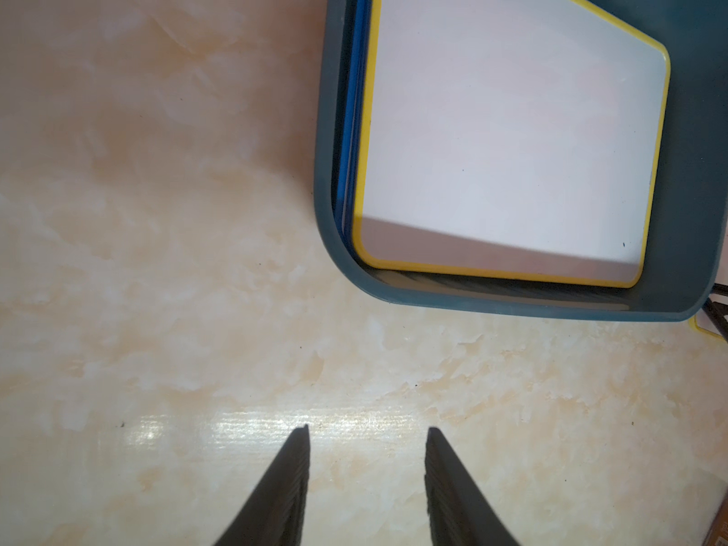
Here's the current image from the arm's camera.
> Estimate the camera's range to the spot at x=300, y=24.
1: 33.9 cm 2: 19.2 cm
2
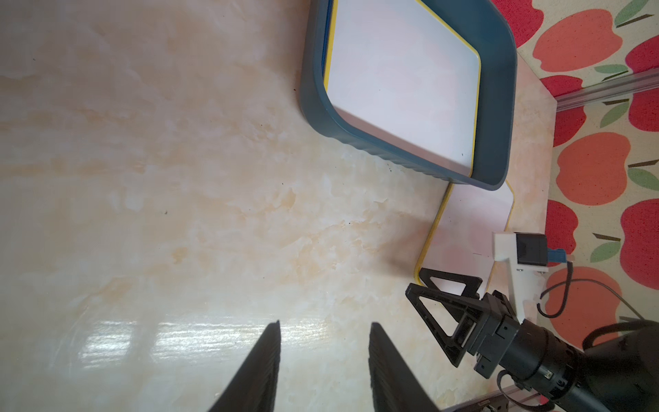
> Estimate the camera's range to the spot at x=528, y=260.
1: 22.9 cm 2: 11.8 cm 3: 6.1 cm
1
